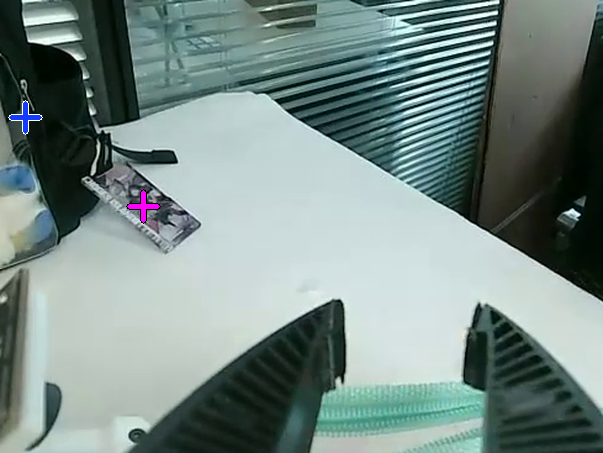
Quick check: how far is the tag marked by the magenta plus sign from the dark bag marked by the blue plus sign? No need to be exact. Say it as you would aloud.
Thirteen centimetres
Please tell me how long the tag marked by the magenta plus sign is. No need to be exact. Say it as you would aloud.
Ten centimetres
